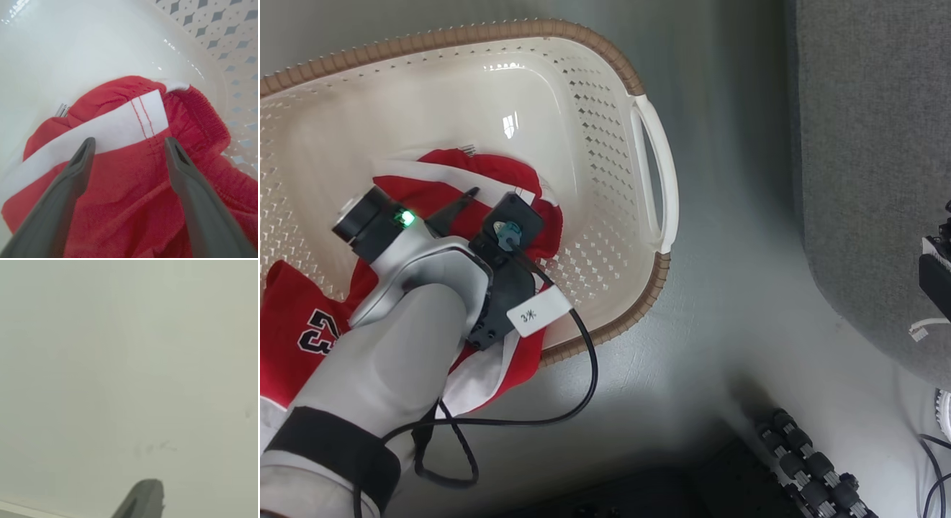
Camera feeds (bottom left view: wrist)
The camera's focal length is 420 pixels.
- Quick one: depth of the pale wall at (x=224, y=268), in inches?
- About 16.3 in
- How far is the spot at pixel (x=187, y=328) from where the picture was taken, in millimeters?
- About 442 mm
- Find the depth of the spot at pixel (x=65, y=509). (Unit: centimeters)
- About 55.9 cm
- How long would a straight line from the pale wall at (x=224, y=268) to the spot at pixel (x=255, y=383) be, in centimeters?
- About 11.2 cm
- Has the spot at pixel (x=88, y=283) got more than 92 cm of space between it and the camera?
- Nope
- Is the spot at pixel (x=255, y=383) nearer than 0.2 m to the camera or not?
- Nope
